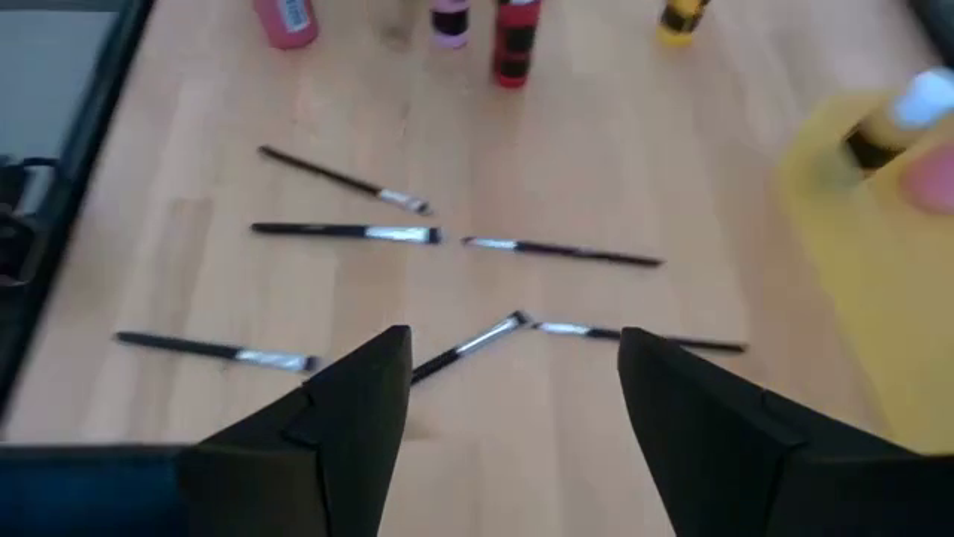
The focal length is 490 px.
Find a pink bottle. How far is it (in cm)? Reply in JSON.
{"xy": [295, 30], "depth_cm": 40.4}
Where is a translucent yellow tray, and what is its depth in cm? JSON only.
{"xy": [880, 245], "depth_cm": 35.6}
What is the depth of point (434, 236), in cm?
34.5
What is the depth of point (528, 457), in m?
0.29
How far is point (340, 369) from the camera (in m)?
0.08
